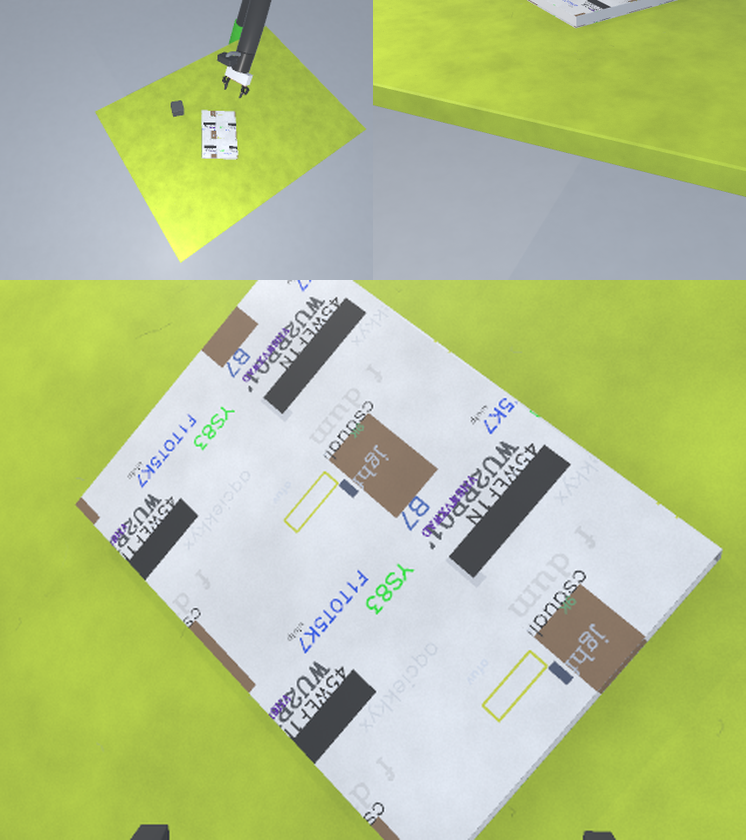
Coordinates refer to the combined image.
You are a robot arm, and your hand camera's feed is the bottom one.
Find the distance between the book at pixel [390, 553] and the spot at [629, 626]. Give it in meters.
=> roughly 0.097 m
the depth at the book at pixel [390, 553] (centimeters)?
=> roughly 33.0 cm
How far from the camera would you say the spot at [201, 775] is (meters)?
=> roughly 0.358 m
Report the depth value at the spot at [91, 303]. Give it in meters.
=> roughly 0.437 m
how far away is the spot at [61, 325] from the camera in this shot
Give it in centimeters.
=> roughly 44.1 cm
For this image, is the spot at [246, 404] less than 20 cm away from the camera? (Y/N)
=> N
